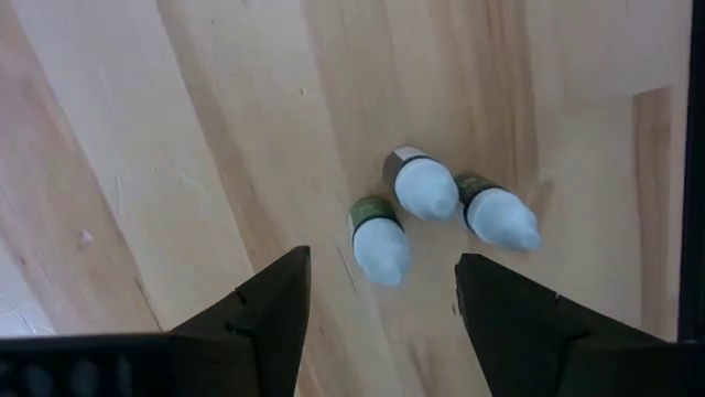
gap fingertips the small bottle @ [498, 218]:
36 mm.
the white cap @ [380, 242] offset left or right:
Left by 3 mm.
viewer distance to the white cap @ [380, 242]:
106 mm.
